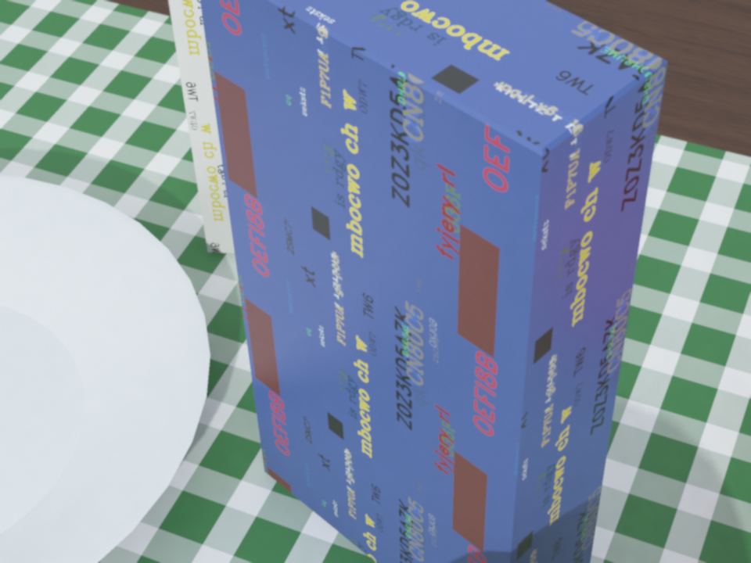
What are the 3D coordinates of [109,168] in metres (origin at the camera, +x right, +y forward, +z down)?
(-0.097, 0.511, -0.041)

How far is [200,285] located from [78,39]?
154 millimetres

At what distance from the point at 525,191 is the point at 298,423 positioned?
146 mm

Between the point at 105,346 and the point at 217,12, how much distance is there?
6.86 inches

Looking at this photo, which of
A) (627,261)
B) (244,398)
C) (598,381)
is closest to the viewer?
(627,261)

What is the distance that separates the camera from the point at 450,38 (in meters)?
0.264

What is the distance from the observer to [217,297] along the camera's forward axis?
0.464 m

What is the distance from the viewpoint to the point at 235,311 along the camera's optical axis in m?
0.460

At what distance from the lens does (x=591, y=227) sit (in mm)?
271

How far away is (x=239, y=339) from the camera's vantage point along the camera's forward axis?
451 millimetres

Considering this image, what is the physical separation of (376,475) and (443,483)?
2.9 cm

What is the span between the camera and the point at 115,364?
433mm

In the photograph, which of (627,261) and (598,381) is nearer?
(627,261)

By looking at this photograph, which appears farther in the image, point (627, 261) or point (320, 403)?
point (320, 403)

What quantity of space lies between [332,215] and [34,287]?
18.7 centimetres

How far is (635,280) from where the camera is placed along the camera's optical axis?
465 mm

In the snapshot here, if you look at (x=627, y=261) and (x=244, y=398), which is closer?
(x=627, y=261)

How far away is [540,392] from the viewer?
0.294m

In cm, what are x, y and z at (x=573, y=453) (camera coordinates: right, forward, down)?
(4.6, 32.7, 4.0)

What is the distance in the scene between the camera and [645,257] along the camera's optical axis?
1.550 feet

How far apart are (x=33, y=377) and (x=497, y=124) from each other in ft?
0.776

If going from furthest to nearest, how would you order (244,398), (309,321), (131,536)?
1. (244,398)
2. (131,536)
3. (309,321)

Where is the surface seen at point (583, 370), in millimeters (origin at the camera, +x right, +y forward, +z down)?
(45, 305, 19)
